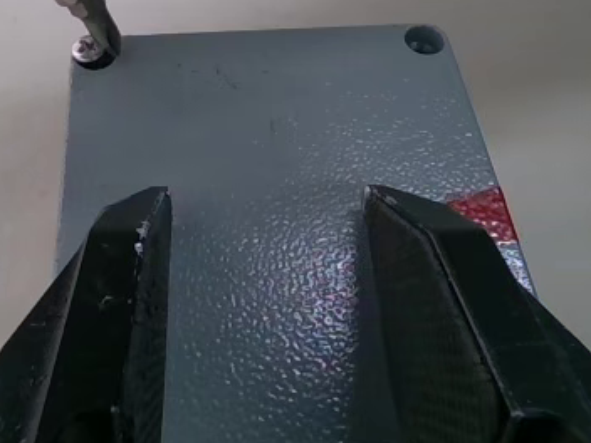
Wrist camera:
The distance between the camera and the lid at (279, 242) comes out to 10.1 cm.
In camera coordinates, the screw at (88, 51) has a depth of 11.5 cm.
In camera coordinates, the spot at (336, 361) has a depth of 9.6 cm.
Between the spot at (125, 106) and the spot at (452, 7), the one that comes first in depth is the spot at (125, 106).
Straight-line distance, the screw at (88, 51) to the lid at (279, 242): 5.1 cm.
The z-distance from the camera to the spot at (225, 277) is 9.8 cm.
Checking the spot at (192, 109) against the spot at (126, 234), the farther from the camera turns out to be the spot at (192, 109).
